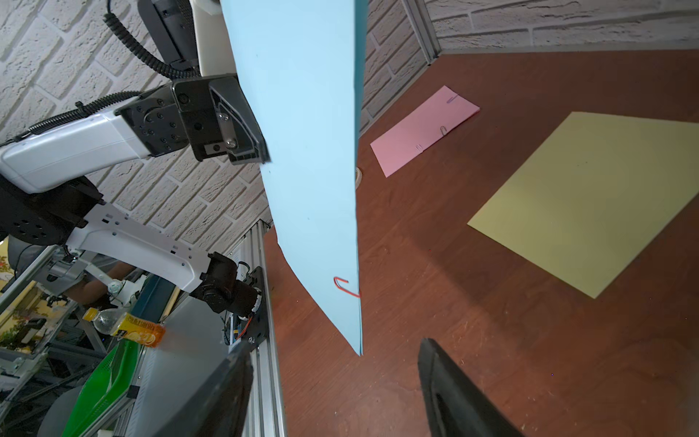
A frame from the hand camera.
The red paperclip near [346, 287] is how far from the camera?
It's about 0.145 meters away.
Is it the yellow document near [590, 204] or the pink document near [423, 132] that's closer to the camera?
The yellow document is in front.
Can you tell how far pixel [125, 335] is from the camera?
The camera is 0.700 meters from pixel [125, 335].
